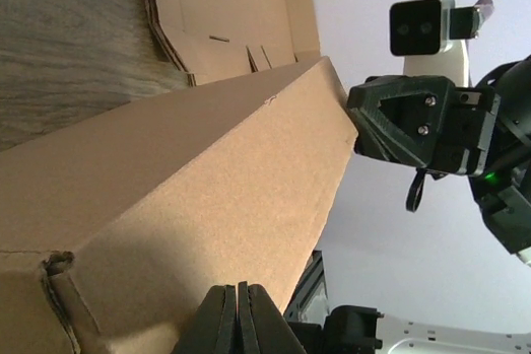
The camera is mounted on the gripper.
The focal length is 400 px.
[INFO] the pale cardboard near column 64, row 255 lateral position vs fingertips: 3.4 cm left
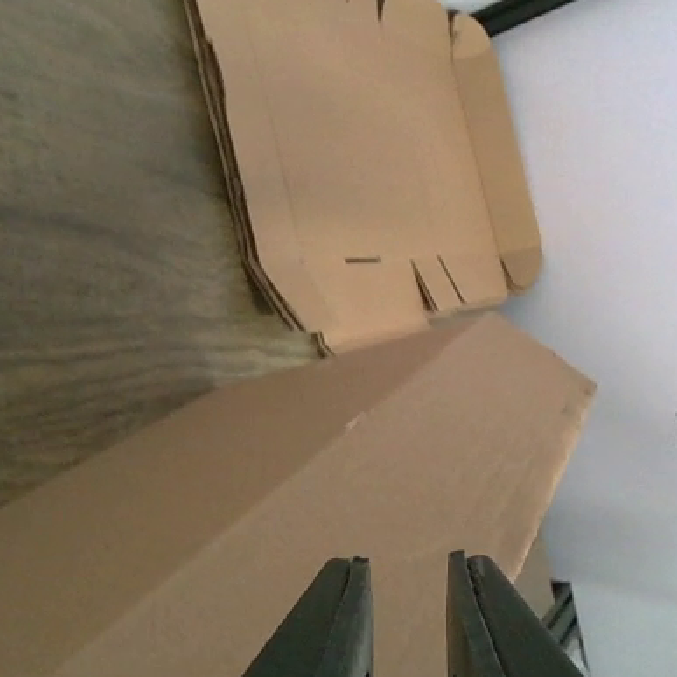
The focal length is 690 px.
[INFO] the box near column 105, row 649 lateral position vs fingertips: 5.5 cm left
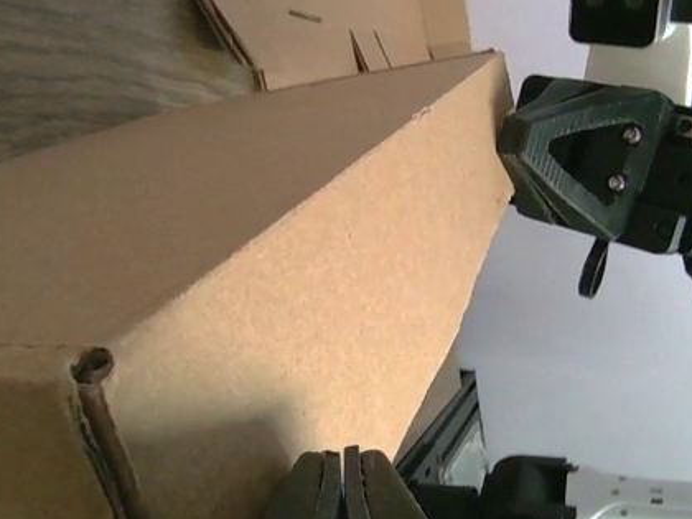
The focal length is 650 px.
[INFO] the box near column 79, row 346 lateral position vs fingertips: 3.0 cm left
